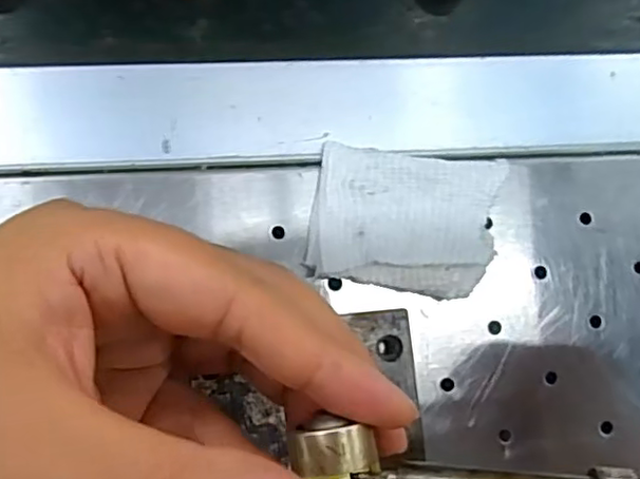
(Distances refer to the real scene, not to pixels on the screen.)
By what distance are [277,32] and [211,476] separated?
0.627 ft

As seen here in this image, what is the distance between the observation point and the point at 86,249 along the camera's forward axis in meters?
0.140

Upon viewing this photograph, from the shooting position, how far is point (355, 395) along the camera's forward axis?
0.149 meters

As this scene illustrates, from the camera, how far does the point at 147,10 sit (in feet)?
0.868

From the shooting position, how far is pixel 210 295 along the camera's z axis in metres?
0.147

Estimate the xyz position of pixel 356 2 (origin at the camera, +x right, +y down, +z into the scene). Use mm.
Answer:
(13, -93, 273)

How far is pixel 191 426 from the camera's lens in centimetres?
17.5

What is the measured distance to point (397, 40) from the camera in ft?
0.917

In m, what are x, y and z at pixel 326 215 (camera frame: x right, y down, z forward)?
(0.001, -0.008, 0.246)

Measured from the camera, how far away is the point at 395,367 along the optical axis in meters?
0.241

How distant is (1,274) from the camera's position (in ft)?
0.454

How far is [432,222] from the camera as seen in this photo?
0.252 m

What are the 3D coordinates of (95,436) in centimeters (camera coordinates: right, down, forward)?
(-4.3, 3.8, 12.7)
